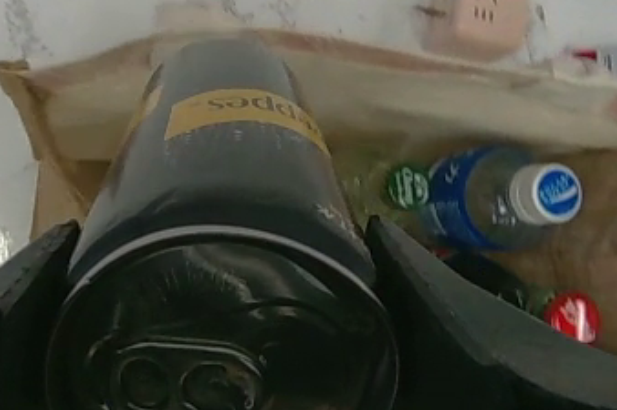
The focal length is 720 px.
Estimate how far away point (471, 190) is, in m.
0.408
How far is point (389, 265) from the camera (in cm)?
11.8
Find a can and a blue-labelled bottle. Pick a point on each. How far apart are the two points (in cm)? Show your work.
Can: at (219, 381), depth ~ 10.3 cm
Blue-labelled bottle: at (497, 199), depth ~ 39.9 cm
Gap across the image ~ 14.9 cm
Depth gap = 39.9 - 10.3 = 29.6 cm
Straight-line distance = sqrt(gap across the image**2 + depth gap**2) = sqrt(14.9**2 + 29.6**2) = 33.1 cm
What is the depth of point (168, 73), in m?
0.184
